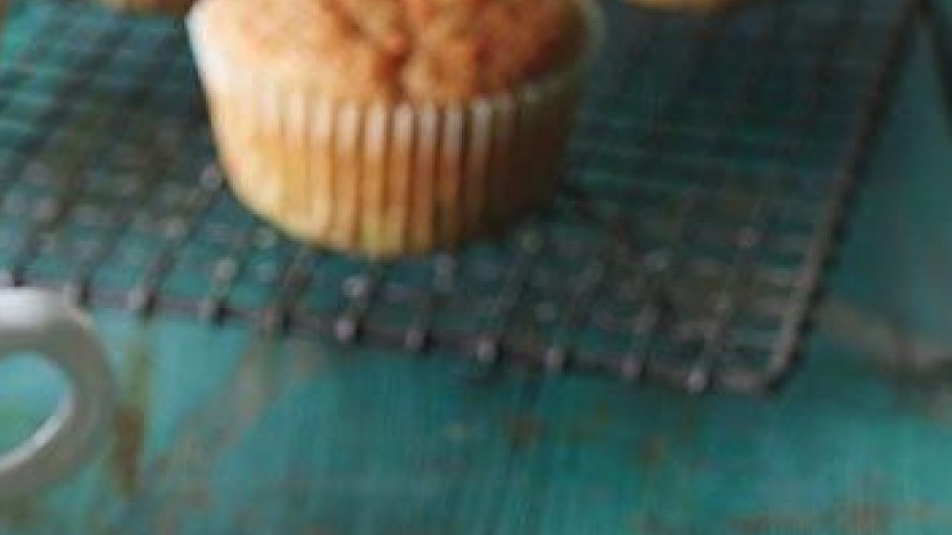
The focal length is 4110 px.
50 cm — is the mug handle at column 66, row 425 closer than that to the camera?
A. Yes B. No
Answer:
B
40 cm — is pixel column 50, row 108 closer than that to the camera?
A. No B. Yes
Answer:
A
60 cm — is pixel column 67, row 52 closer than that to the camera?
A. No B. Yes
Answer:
A
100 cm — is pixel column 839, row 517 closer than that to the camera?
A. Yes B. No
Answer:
A
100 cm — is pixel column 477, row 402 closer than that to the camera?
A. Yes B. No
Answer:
A
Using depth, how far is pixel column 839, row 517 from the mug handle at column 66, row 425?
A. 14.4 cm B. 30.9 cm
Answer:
A
